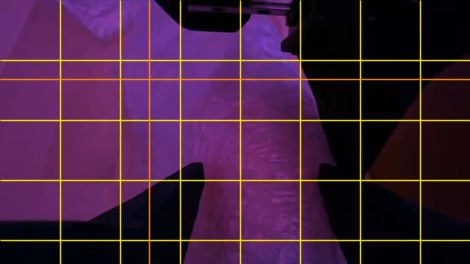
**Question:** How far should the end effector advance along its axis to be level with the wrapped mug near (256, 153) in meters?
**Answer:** 0.009

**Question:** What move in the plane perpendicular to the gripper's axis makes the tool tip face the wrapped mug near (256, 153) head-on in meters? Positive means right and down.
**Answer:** 0.000, -0.006

